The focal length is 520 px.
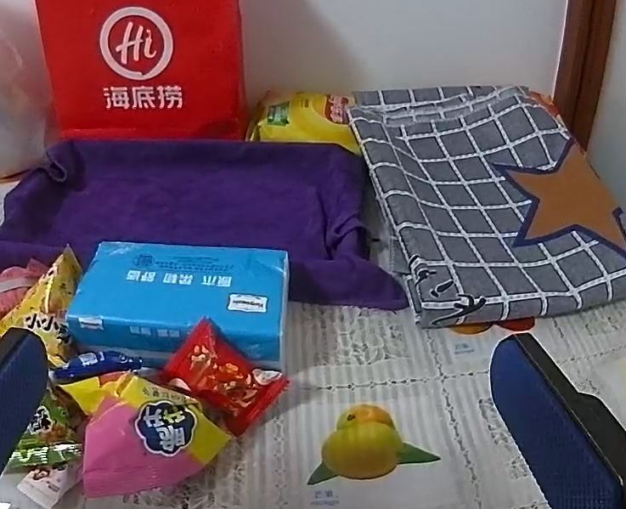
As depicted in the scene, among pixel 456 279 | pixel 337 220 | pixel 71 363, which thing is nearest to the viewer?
pixel 71 363

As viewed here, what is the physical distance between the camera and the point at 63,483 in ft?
0.913

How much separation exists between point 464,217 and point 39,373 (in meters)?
0.451

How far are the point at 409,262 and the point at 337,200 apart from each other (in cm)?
11.2

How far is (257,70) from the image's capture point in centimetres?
66.2

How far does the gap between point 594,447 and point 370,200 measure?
49.9cm

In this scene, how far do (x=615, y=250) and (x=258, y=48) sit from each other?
49.4cm

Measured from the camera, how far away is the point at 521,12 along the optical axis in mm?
633

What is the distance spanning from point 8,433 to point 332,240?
0.396 metres

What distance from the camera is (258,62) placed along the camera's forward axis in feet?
2.149

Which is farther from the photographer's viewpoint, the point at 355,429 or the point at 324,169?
the point at 324,169

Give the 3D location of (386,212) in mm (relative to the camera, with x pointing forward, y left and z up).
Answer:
(472, -66, 38)

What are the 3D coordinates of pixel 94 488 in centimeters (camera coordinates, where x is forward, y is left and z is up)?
(25.0, 11.5, -13.2)

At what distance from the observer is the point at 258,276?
1.246 ft

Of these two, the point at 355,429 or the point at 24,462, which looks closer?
the point at 24,462

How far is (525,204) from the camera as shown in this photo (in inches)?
20.59

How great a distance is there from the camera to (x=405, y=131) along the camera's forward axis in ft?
1.967

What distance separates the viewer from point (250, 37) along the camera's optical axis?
63.3cm

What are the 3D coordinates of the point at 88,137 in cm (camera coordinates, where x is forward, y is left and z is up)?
(57.9, 27.0, 13.7)

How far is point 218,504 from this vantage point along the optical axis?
0.979 feet

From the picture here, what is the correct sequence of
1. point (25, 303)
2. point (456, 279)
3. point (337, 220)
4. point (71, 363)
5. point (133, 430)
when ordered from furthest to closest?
point (337, 220)
point (456, 279)
point (25, 303)
point (71, 363)
point (133, 430)

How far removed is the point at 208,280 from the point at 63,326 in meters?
0.114
